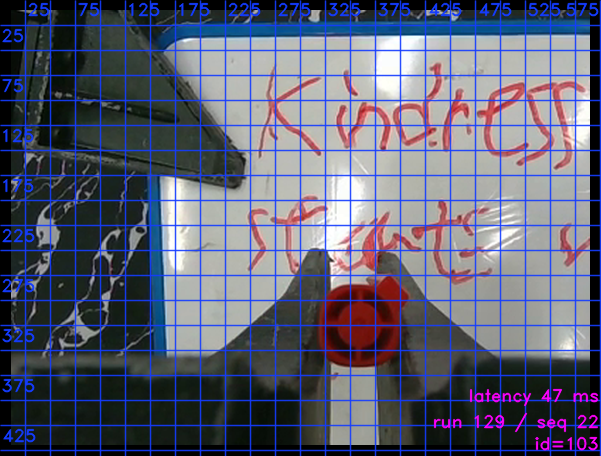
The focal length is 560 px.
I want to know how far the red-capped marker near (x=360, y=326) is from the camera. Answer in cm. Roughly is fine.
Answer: 9
